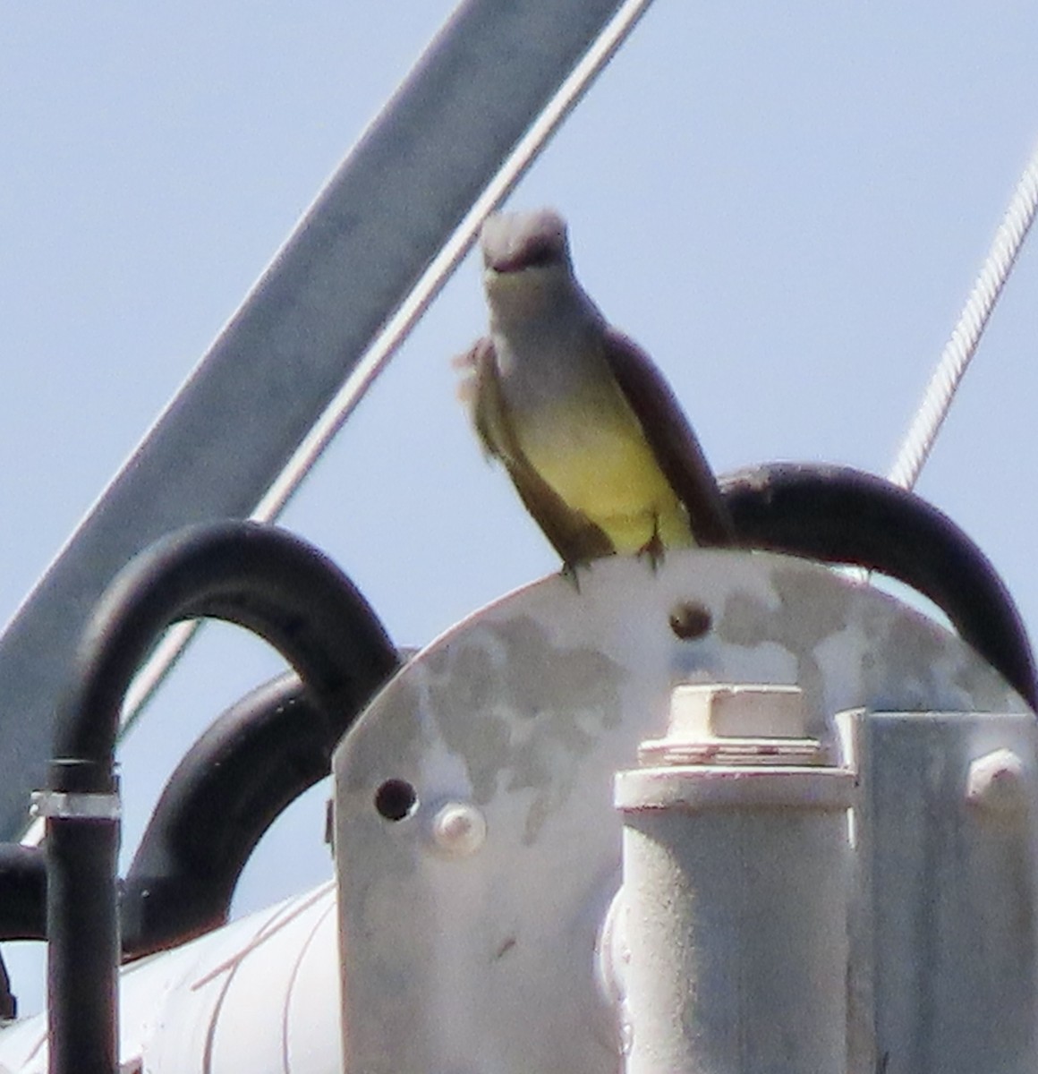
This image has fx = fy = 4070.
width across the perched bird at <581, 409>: 0.08 meters
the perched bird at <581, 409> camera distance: 1.76 meters
